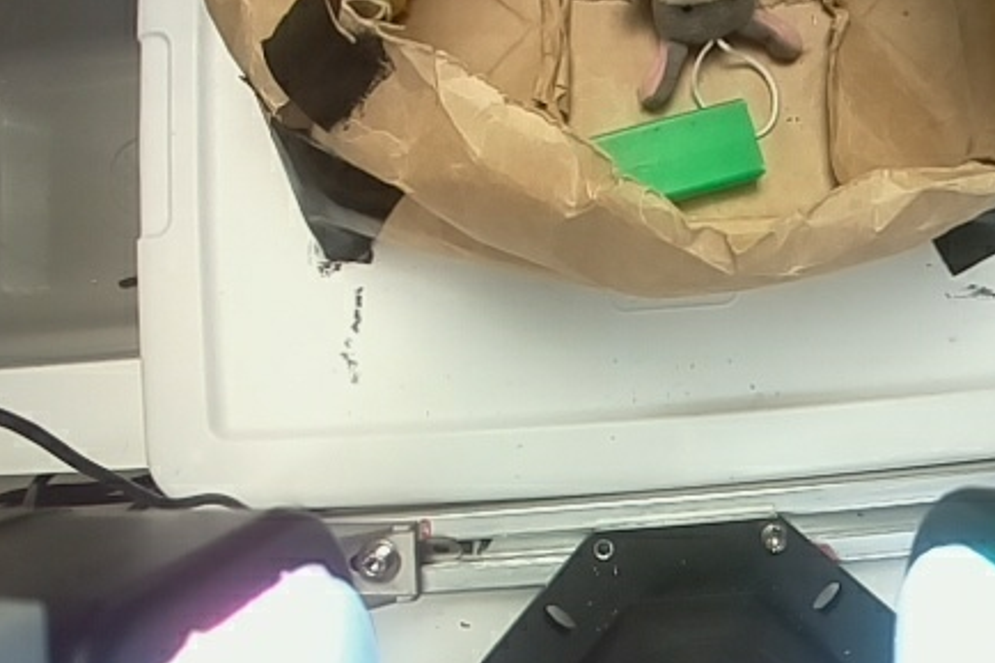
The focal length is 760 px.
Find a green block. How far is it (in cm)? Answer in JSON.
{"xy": [691, 154], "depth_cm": 27.5}
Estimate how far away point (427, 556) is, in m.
0.276
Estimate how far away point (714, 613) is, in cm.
24.0
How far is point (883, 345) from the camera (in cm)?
28.0
